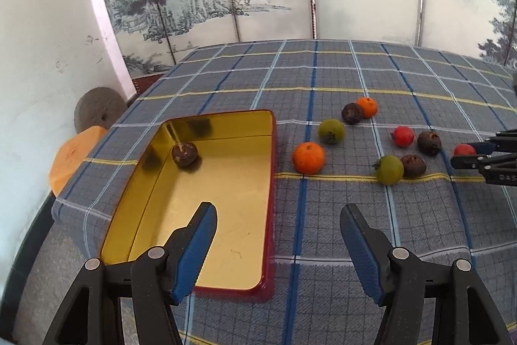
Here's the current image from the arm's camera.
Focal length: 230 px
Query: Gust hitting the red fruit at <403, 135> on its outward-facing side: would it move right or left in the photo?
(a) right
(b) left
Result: b
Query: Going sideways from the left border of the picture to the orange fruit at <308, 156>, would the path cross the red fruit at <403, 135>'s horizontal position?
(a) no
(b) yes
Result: a
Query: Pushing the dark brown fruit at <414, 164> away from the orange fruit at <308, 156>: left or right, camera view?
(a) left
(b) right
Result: b
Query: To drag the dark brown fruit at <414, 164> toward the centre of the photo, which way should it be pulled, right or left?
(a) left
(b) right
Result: a
